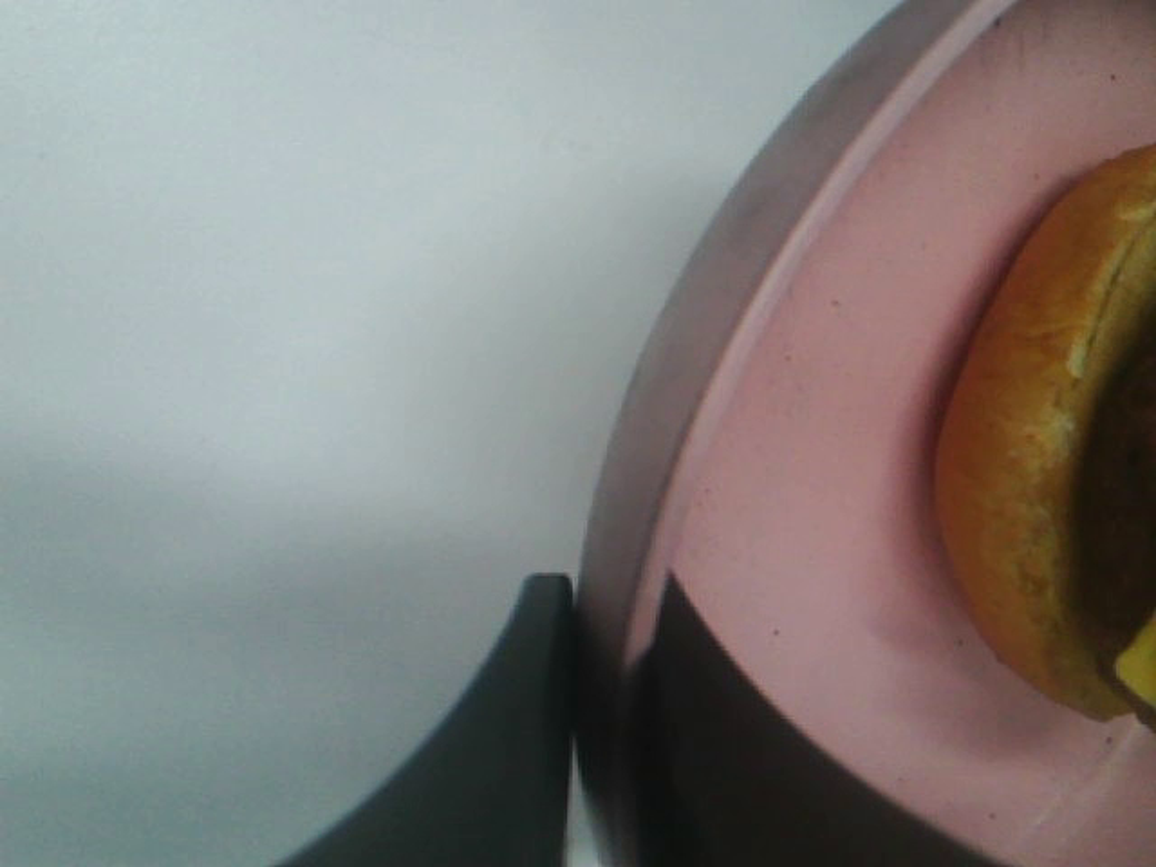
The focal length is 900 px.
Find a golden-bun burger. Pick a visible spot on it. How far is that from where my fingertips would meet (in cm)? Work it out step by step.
Where the fingertips would meet: pixel (580, 634), depth ≈ 12.0 cm
Golden-bun burger: pixel (1044, 456), depth ≈ 13.0 cm
Ahead = object depth - fingertip depth = 13.0 - 12.0 = 1.0 cm
Right of the fingertips ≈ 6.6 cm
Down from the fingertips ≈ -2.3 cm
Distance = sqrt(ahead^2 + right^2 + down^2) = sqrt(1.0^2 + 6.6^2 + (-2.3)^2) = 7.1 cm
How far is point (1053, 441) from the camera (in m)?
0.130
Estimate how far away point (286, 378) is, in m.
0.211
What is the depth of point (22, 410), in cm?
18.7
